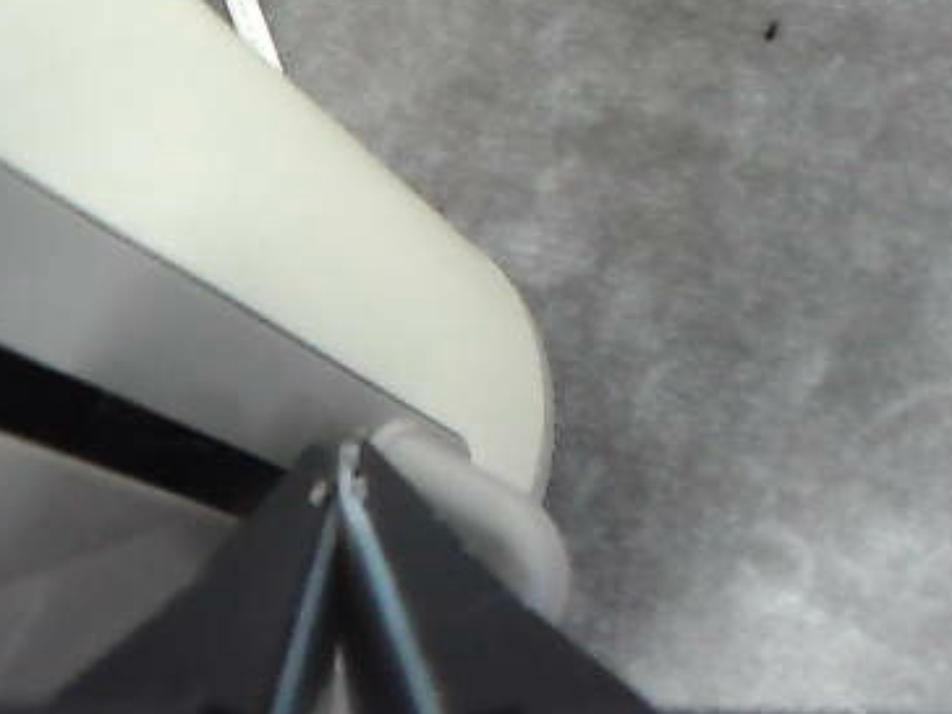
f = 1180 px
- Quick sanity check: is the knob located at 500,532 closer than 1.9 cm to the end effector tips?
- no
